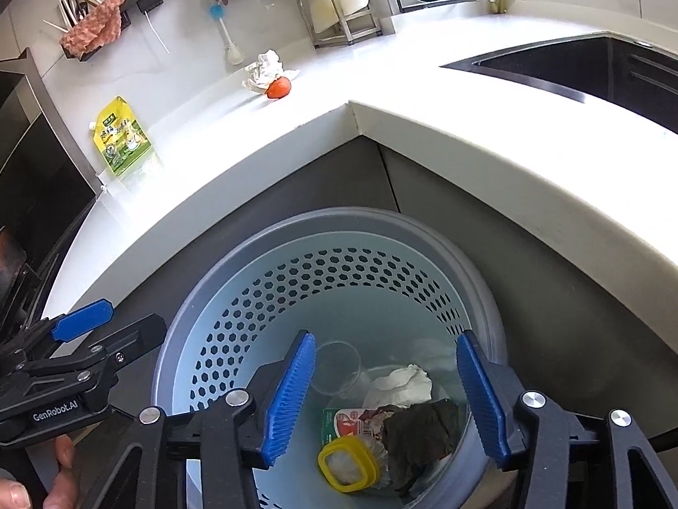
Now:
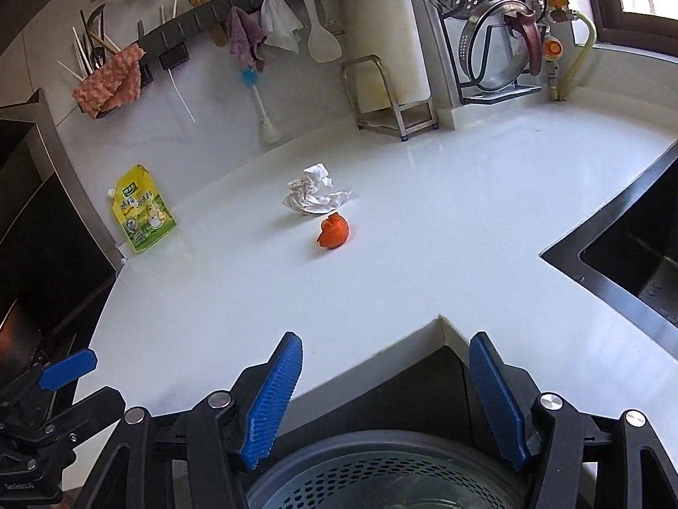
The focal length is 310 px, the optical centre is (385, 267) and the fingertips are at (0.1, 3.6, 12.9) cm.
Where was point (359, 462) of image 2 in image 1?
[307, 256]
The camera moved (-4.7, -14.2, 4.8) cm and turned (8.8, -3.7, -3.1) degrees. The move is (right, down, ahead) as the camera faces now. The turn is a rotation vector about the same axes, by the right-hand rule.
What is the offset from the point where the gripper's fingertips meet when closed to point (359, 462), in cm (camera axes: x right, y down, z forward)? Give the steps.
Same point in image 1: (307, 256)
Lens distortion: too large to triangulate
Depth ≈ 24.0 cm
Right of the camera ≈ -2.4 cm
Down from the camera ≈ 17.6 cm
Offset = (right, down, depth) - fingertips = (-2.4, 17.6, 24.0) - (0.1, 3.6, 12.9) = (-2.5, 14.0, 11.1) cm
Between the fingers? no
